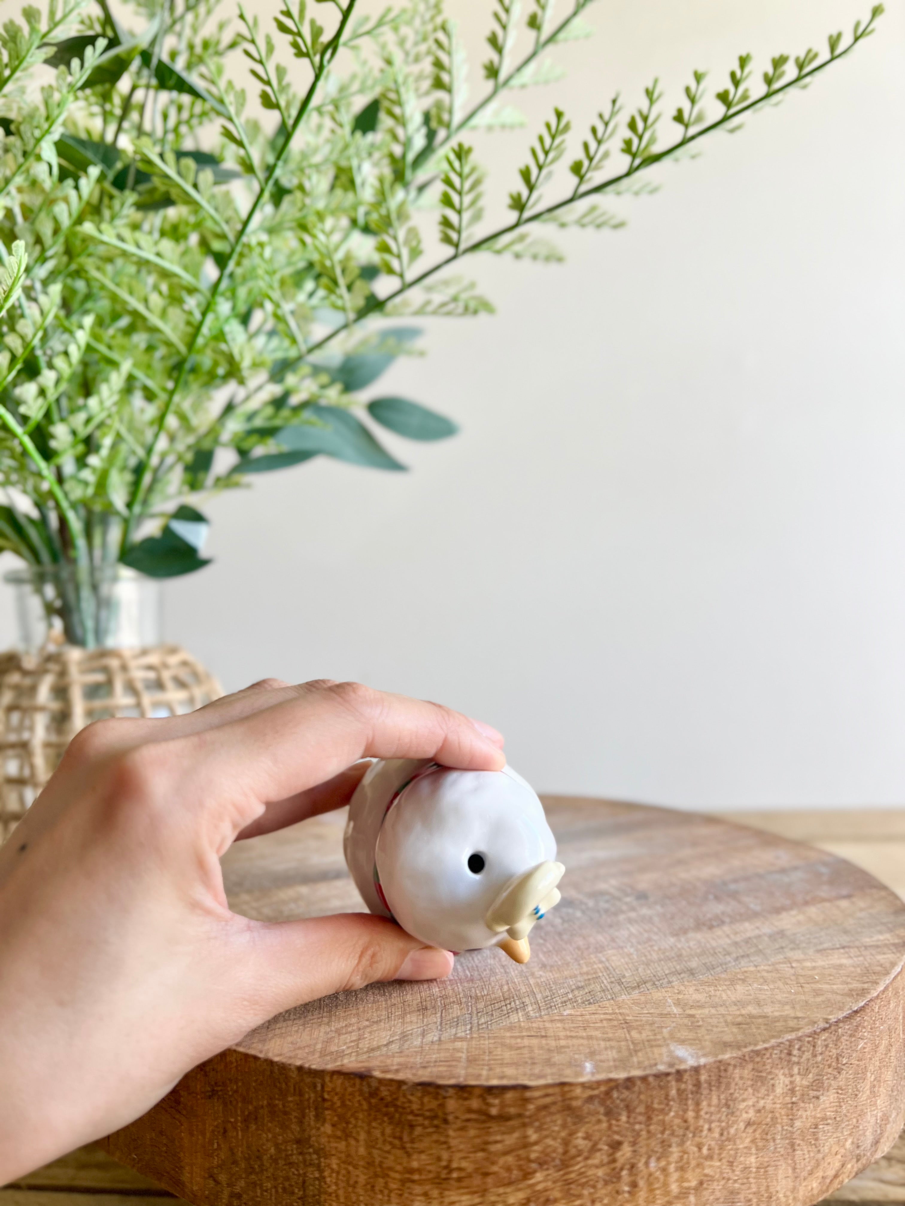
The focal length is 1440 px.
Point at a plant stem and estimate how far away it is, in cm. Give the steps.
Pixel: (588, 193)
Endpoints: (288, 367), (868, 29)
Size in the image = √((868 − 288)² + (367 − 29)²) = 671 px
Real size ≈ 21.1 cm
Distance from the camera = focal length × real size / size in the image = 1440 × 21.1 / 671 = 45.3 cm
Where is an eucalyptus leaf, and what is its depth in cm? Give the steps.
Pixel: (337, 439)
Endpoints: (284, 427), (404, 466)
Size in the image = √((404 − 284)² + (466 − 427)²) = 126 px
Real size ≈ 5.2 cm
Distance from the camera = focal length × real size / size in the image = 1440 × 5.2 / 126 = 59.4 cm
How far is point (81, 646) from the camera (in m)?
0.565
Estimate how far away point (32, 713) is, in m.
0.547
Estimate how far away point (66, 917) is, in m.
0.357
